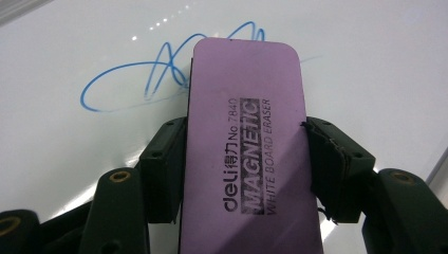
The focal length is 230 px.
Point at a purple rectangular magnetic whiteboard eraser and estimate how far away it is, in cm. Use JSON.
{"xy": [249, 206], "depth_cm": 7.6}
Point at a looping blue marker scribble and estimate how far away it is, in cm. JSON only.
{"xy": [168, 66], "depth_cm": 13.6}
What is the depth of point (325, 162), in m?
0.073
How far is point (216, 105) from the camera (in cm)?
8.7
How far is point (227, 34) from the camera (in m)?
0.147
